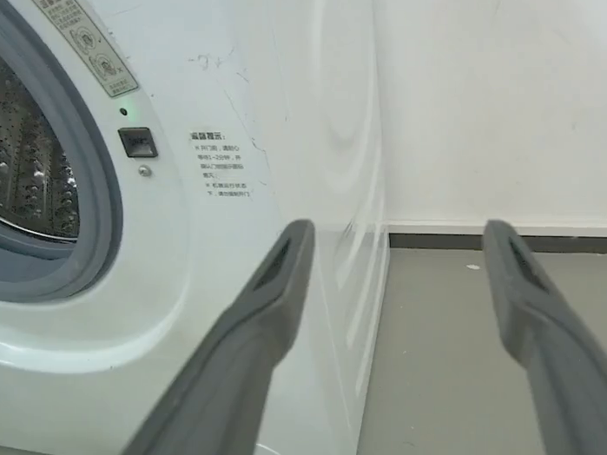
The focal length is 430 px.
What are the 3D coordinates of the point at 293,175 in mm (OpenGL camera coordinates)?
(-7, 39, -326)

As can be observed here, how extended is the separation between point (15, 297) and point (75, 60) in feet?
0.94

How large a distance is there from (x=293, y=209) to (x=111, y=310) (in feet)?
0.76

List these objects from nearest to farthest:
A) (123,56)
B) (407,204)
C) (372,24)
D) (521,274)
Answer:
(521,274)
(123,56)
(372,24)
(407,204)

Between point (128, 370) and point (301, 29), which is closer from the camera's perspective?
point (301, 29)

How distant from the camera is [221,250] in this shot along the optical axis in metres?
0.34

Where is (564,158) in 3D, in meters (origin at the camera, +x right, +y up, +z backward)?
(0.480, 0.128, -0.711)

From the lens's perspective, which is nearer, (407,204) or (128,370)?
(128,370)

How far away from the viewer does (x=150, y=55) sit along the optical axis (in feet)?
0.85

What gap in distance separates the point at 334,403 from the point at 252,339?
41.8 cm

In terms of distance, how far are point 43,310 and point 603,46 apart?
833mm

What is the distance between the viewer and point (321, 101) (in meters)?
0.40

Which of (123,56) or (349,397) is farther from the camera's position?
(349,397)

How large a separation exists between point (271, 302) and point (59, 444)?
0.69m

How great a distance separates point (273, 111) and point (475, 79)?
533mm

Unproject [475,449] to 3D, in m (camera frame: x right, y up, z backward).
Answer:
(0.232, -0.304, -0.558)

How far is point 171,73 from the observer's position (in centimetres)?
26.3

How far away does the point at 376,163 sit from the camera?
0.72 metres

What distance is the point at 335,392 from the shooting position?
460 millimetres

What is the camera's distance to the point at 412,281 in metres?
0.84

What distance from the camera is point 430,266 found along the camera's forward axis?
87.0 centimetres

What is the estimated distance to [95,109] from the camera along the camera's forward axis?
0.32 metres

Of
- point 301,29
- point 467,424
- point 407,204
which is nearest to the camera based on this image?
point 301,29
